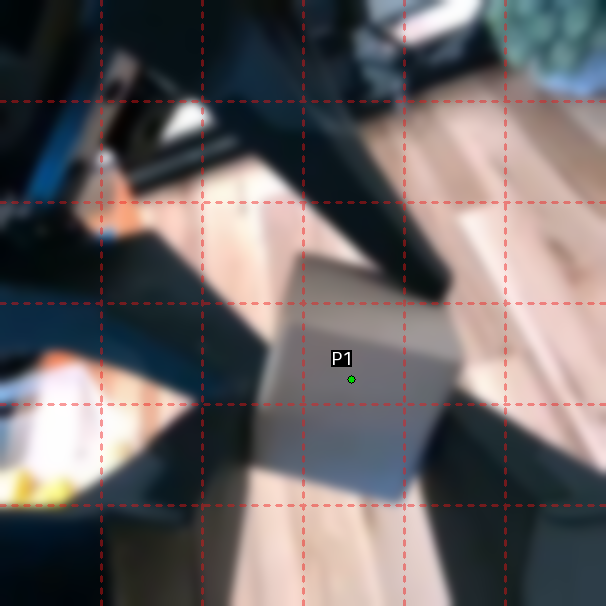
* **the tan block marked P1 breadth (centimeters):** 3
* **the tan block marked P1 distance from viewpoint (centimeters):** 9
